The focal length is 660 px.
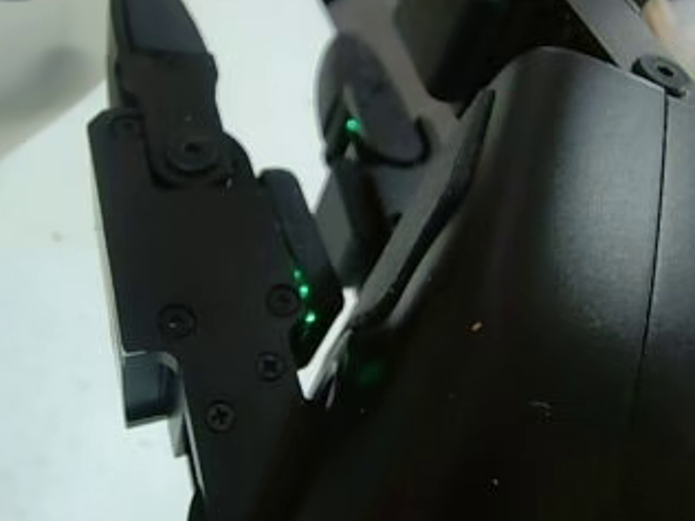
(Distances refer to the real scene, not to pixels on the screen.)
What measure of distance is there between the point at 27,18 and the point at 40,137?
0.196 metres

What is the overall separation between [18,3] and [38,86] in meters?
0.015

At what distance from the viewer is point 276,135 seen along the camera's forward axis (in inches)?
17.11

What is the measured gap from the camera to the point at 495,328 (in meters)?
0.062

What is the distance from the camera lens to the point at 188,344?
76 mm

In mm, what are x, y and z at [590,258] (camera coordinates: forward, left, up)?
(66, -24, 0)

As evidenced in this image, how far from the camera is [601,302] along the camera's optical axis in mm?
64

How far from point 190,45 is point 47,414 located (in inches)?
8.73

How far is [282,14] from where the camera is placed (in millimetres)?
476

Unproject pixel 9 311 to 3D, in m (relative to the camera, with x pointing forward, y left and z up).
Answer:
(0.267, 0.138, -0.021)

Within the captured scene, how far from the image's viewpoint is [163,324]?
76 millimetres

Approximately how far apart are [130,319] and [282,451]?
0.023 metres

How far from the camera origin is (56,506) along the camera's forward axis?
0.871ft

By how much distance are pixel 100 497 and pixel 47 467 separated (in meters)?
0.027

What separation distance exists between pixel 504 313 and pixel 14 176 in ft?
0.895

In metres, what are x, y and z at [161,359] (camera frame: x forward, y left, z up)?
(0.076, 0.021, -0.011)

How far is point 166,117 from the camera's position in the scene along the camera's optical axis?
0.088m

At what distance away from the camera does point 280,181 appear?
0.089 metres
